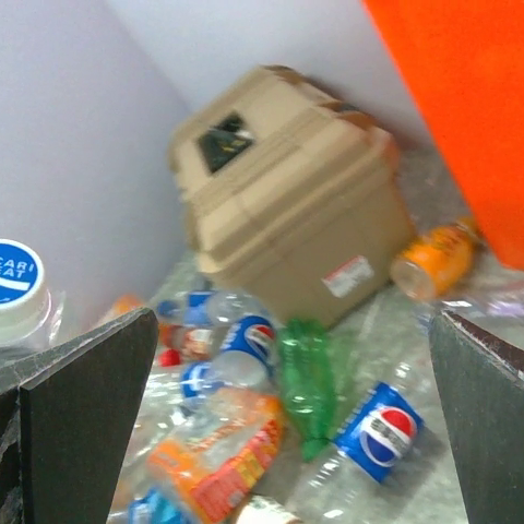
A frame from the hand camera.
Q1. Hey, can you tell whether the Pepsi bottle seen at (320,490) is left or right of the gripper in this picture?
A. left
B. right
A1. B

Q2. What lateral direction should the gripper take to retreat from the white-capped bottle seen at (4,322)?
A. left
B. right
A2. B

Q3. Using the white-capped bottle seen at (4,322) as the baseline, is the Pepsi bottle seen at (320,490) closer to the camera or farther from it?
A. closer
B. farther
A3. B

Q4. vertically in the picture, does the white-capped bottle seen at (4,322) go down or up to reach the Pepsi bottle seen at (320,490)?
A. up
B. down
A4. B

